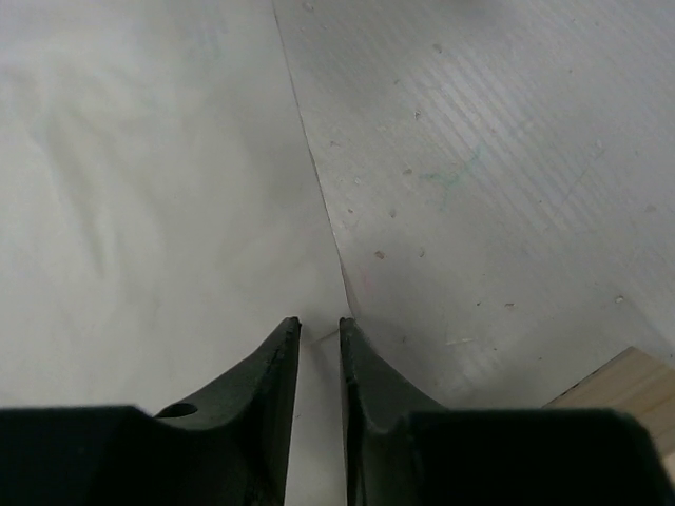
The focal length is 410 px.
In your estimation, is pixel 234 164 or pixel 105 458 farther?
pixel 234 164

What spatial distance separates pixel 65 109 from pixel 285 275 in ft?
0.38

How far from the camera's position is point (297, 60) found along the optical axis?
151 mm

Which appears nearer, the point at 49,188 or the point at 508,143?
the point at 508,143

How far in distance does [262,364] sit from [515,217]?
0.10 m

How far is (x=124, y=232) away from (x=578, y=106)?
17.8cm

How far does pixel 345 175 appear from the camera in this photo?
0.15 metres

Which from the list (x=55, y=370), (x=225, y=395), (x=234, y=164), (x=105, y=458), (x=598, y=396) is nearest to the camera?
(x=105, y=458)

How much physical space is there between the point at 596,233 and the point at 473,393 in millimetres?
72

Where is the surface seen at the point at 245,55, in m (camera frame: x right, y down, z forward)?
(-0.037, -0.076, 0.154)

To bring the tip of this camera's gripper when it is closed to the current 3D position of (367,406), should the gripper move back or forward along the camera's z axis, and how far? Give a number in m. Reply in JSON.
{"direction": "back", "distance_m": 0.073}

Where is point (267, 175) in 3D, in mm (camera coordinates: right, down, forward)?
(-29, -31, 157)

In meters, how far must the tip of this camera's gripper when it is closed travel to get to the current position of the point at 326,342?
0.01

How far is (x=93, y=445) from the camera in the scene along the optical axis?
0.03m

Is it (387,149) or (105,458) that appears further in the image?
(387,149)

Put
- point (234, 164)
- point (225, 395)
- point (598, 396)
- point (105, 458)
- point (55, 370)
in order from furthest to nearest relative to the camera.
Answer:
point (55, 370) > point (234, 164) > point (598, 396) > point (225, 395) > point (105, 458)

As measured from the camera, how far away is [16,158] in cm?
17.3

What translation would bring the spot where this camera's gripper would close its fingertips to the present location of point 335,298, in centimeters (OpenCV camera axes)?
(0.5, -0.8, 0.9)

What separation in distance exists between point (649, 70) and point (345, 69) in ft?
0.33

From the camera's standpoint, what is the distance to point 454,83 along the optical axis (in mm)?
143

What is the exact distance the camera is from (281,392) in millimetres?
83

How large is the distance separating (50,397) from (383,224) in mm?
169

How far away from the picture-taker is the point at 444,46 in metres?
0.14

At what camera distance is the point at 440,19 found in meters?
0.14

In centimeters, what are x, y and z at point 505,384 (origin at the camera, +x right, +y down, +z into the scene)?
(5.9, 4.7, 15.0)

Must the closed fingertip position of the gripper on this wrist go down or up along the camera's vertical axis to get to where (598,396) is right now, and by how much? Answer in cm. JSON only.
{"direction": "down", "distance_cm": 2.1}

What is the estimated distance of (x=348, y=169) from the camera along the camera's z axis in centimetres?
15.2
